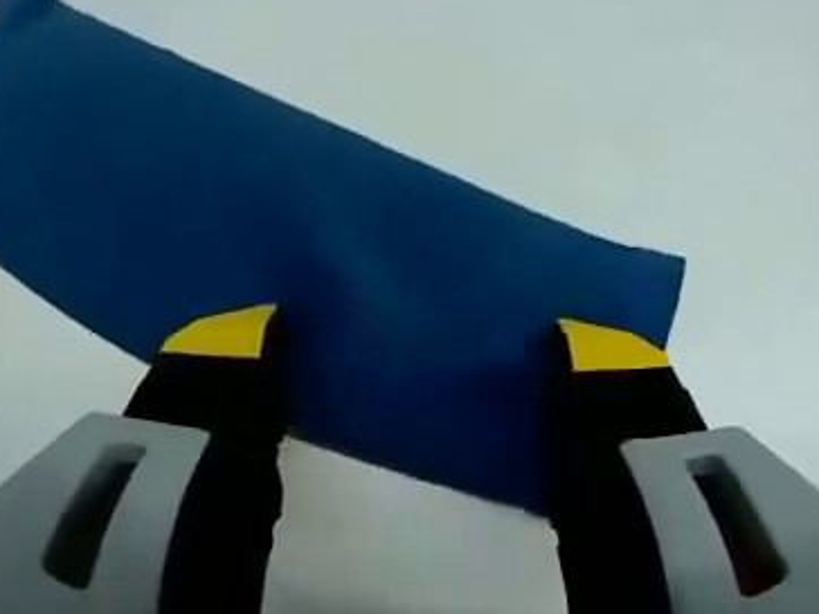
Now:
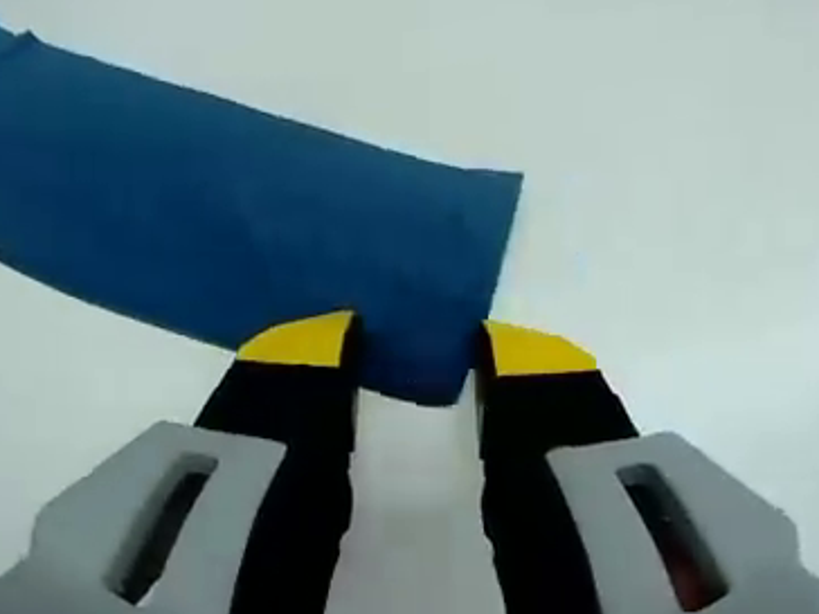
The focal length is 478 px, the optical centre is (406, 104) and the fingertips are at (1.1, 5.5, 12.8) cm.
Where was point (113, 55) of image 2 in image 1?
[172, 39]
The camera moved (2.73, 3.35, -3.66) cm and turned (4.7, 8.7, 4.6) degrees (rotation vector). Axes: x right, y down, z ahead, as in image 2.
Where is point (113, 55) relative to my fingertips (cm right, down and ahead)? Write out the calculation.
Same point in image 1: (172, 39)
Lens distortion: too large to triangulate
Depth ≈ 23.1 cm
Right of the camera ≈ -16.4 cm
Down from the camera ≈ -2.8 cm
From the fingertips = (right, down, depth) - fingertips = (-16.4, -2.8, 23.1) - (1.1, 5.5, 12.8) = (-17.5, -8.3, 10.3) cm
Would closing now pinch that exact spot? no
